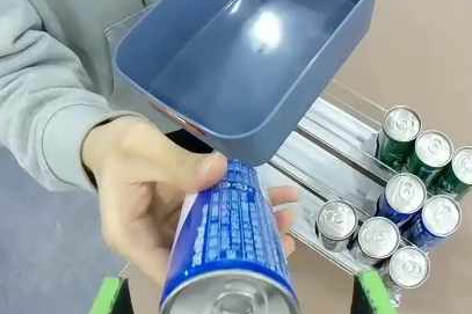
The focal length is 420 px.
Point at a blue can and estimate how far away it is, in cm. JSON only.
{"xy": [227, 271], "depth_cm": 12.1}
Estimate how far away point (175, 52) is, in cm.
50.8
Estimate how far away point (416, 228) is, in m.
0.496
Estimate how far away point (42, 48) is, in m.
0.394
